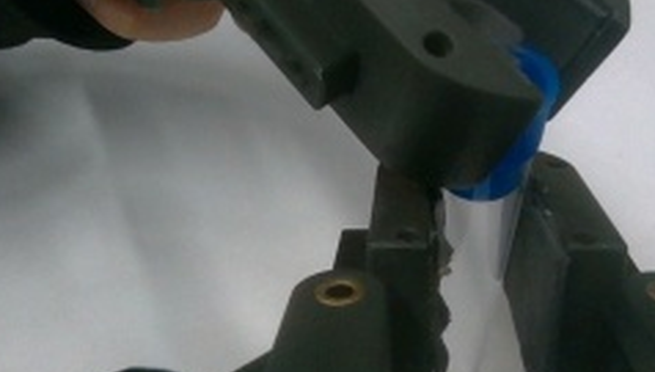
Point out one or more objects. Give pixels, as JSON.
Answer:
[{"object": "clear tube", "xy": [477, 293]}]

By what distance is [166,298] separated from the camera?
23.8cm

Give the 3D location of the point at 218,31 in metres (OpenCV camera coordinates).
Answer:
(-0.058, -0.084, 0.334)

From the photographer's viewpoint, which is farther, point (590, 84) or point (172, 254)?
point (590, 84)

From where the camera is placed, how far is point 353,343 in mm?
65

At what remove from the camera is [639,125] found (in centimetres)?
25.3

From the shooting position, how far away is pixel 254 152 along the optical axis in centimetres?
27.7

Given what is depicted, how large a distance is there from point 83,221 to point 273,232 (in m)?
0.082

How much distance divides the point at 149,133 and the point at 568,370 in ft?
0.818

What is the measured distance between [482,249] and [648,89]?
22.9 cm

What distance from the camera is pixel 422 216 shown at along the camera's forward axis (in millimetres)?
82

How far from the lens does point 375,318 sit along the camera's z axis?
0.068 meters

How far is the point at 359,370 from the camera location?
6.0 centimetres

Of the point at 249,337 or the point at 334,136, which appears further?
the point at 334,136

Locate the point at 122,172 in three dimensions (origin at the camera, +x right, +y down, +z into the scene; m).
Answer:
(-0.090, -0.006, 0.281)

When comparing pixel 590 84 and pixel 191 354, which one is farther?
pixel 590 84

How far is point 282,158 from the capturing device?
27.3 centimetres

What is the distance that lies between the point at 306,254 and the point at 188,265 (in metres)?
0.046
